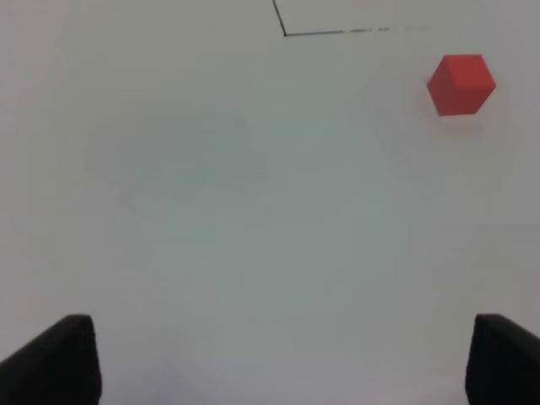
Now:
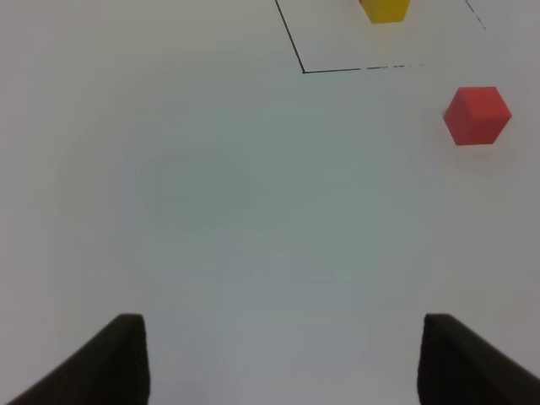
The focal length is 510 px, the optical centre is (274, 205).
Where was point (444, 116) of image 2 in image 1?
[427, 85]
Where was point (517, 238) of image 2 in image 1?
[497, 212]
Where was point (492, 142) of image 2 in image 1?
[475, 112]
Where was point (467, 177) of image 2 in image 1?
[449, 149]
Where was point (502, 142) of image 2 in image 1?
[485, 112]
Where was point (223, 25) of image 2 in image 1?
out of view
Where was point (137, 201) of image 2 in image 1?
[113, 174]
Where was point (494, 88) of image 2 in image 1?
[480, 55]
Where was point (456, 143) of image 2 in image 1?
[439, 114]
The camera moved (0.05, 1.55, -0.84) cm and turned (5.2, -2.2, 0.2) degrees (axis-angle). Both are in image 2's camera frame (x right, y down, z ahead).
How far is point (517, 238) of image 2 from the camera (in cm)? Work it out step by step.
Same point in image 1: (497, 212)
Lens distortion: small
Without the rotation = (497, 212) rotated by (-5.2, 2.2, -0.2) degrees = (522, 258)
Disparity in y = 258 - 238 = 20 px
Pixels from centre = 258 - 205 = 53 px
Depth = (focal length * move down - pixels from centre * move ahead) / disparity = (510 * 1.55 - 53 * (-0.84)) / 20 = (790.5 - (-44.52)) / 20 = 835.02 / 20 = 41.8 cm
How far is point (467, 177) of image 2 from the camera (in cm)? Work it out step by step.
Same point in image 1: (449, 149)
Lens distortion: small
Without the rotation = (449, 149) rotated by (-5.2, 2.2, -0.2) degrees = (470, 194)
Disparity in y = 194 - 177 = 17 px
Pixels from centre = 194 - 205 = -11 px
Depth = (focal length * move down - pixels from centre * move ahead) / disparity = (510 * 1.55 - (-11) * (-0.84)) / 17 = (790.5 - 9.24) / 17 = 781.26 / 17 = 46.0 cm
